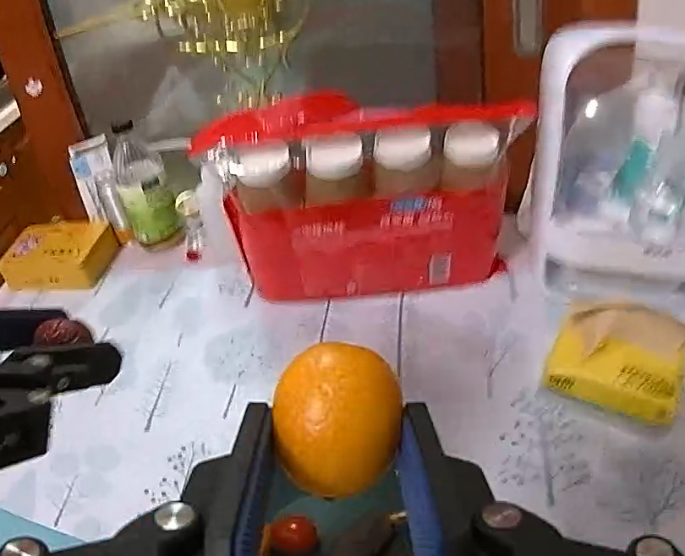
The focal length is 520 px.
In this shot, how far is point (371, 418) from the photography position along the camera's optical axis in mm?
108

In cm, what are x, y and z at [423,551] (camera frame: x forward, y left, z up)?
(8.1, -1.4, -4.8)

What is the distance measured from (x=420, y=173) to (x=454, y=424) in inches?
9.40

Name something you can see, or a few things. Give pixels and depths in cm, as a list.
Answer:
- yellow packet [617, 365]: 41.1 cm
- small red tomato [293, 534]: 36.2 cm

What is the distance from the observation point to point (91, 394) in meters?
0.53

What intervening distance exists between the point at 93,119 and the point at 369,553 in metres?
0.72

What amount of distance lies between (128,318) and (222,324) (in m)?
0.13

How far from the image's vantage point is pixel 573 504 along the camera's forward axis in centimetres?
37.7

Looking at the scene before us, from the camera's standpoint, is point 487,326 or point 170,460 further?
point 487,326

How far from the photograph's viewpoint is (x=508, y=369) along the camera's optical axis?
498 mm

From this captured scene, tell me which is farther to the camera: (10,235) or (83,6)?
(10,235)

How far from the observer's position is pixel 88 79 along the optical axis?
2.214 ft

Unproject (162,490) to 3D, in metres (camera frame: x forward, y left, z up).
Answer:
(0.432, 0.167, -0.198)

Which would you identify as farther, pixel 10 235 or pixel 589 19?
pixel 10 235

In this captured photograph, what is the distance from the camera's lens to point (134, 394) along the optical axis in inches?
20.62

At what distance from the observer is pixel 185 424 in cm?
48.9

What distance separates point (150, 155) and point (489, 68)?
0.46 m

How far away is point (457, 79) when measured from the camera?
0.63m
